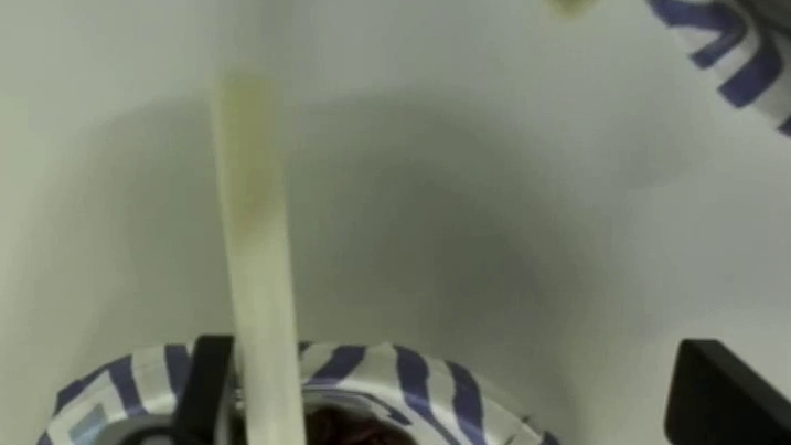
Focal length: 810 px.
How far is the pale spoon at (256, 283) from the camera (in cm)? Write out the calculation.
Real span ≈ 1.2 cm
Edges: (230, 287), (292, 280)
Span in the image = sqrt((292 - 230)^2 + (287 - 280)^2) = 62 px
Distance = focal length * real span / span in the image = 810 * 1.2 / 62 = 15.7 cm
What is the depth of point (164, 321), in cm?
19.1
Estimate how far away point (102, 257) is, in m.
0.187
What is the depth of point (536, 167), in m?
0.178
